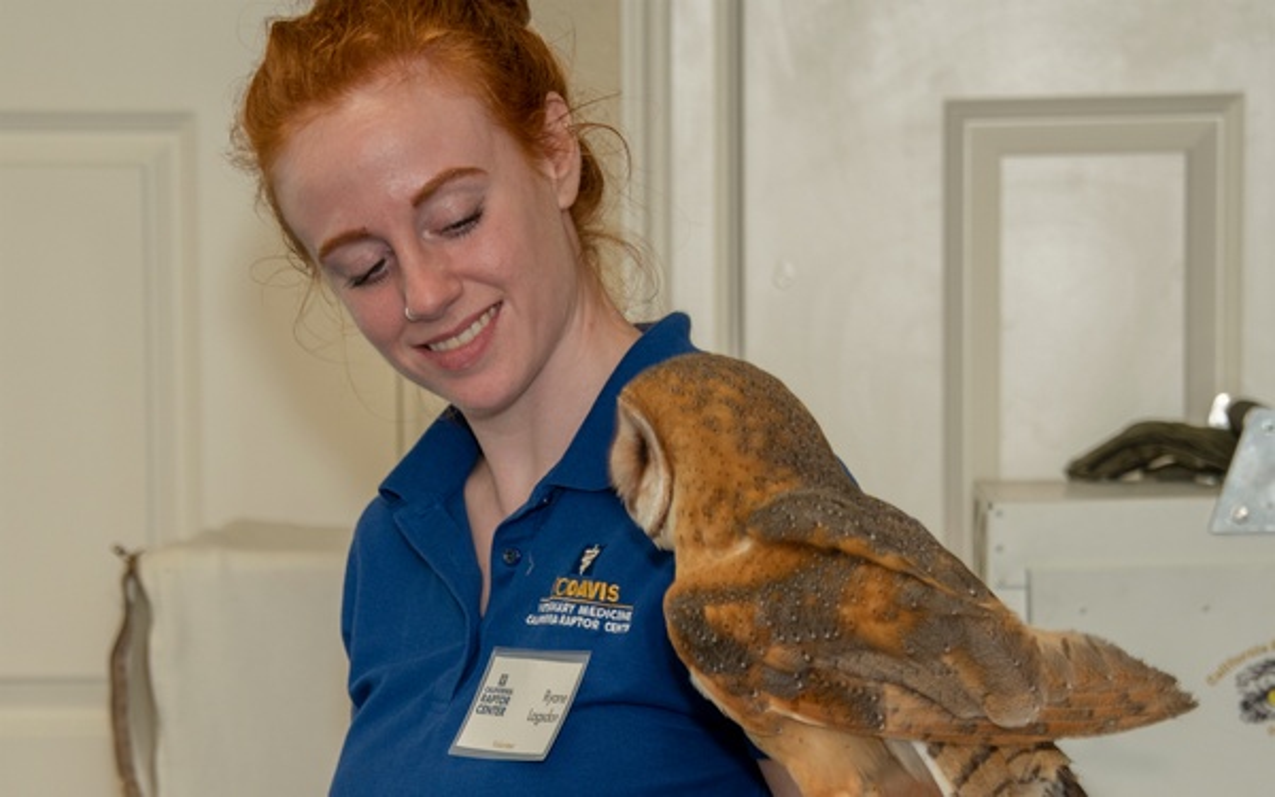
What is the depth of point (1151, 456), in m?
2.776
